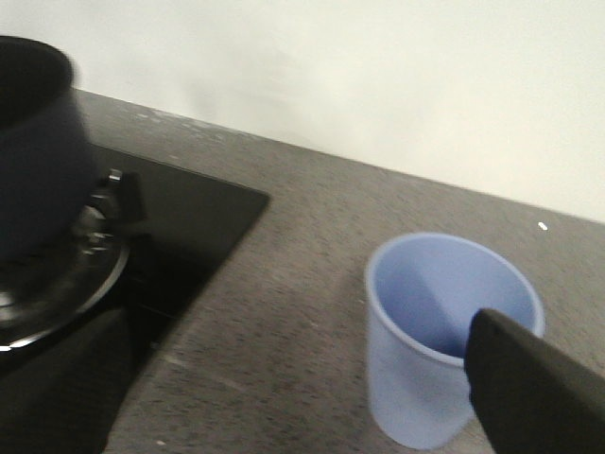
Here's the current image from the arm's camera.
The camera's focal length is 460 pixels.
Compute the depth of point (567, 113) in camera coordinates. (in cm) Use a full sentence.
The range from the camera to point (567, 113) is 39.7 cm.
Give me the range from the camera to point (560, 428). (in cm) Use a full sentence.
The range from the camera to point (560, 428) is 8.1 cm.
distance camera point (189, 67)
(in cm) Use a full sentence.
Looking through the camera, point (189, 67) is about 51.9 cm away.
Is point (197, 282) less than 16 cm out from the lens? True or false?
False.
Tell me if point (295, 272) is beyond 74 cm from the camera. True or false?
False.
